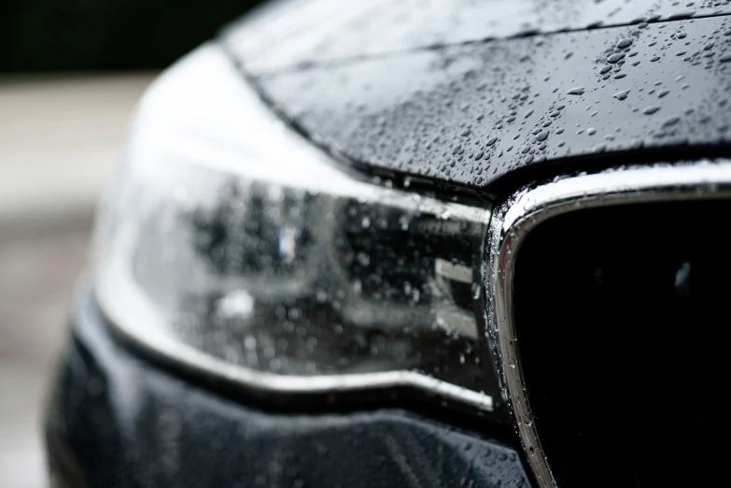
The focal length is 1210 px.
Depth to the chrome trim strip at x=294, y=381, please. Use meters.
approximately 1.23 m
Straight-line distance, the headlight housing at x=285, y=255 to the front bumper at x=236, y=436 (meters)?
approximately 0.19 m
